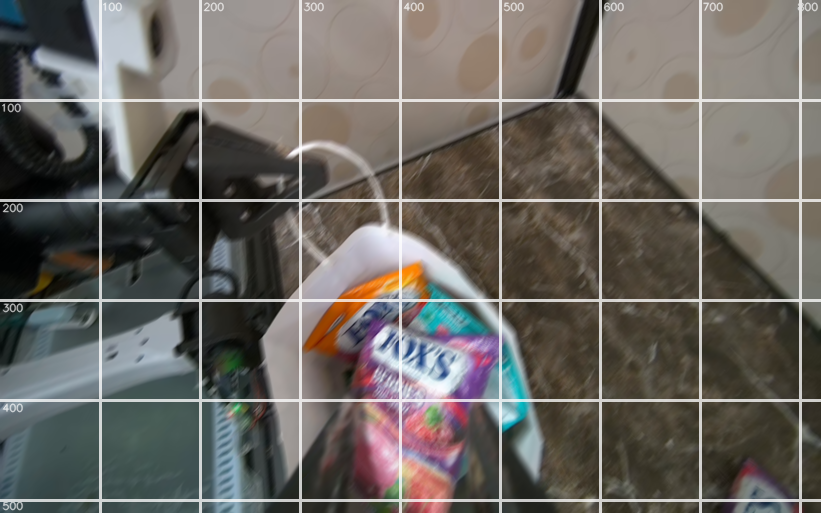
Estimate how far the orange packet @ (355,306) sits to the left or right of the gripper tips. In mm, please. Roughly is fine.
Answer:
left: 50
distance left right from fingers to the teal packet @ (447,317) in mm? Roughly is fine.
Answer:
right: 37
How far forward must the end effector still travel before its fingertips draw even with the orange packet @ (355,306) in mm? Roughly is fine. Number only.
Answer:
169
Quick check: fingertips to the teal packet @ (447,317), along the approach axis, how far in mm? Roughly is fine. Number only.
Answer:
149
